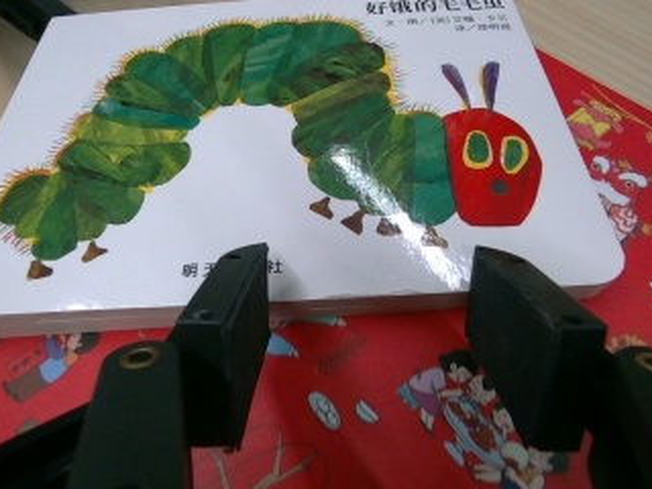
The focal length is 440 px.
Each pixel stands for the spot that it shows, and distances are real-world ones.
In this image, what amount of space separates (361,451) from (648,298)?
0.266 ft

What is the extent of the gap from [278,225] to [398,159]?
0.127 feet

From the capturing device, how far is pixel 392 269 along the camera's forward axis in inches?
4.16

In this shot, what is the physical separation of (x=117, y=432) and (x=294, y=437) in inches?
2.24

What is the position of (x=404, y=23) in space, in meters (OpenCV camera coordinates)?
(0.028, -0.078, 0.156)

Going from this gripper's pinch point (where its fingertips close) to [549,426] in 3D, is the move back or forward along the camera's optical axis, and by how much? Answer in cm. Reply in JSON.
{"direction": "back", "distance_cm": 4.5}

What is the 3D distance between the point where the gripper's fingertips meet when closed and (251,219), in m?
0.032

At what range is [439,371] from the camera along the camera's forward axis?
0.105m

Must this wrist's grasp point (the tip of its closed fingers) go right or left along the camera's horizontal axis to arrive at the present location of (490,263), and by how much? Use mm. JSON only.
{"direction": "right", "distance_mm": 22}

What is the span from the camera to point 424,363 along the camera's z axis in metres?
0.106

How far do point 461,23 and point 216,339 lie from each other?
143 mm

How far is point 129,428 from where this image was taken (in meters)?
0.051

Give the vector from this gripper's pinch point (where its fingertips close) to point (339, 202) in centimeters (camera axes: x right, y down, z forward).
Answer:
(-0.5, -2.0, 0.4)

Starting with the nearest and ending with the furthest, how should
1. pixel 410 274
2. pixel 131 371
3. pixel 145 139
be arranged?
pixel 131 371
pixel 410 274
pixel 145 139

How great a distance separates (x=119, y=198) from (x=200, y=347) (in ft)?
0.243

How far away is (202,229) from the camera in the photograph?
0.114m

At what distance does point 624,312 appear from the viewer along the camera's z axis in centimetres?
10.9

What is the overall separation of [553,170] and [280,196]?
0.243 feet

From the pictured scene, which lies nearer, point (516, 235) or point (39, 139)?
point (516, 235)

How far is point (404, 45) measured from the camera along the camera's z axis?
150 millimetres

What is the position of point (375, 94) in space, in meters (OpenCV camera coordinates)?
(0.016, -0.047, 0.138)

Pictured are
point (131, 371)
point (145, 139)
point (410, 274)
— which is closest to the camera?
point (131, 371)

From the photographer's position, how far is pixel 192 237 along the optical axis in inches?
4.46

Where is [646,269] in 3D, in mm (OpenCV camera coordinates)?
(84, 7, 115)

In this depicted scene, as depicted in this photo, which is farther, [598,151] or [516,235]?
[598,151]

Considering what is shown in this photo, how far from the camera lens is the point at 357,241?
110 mm
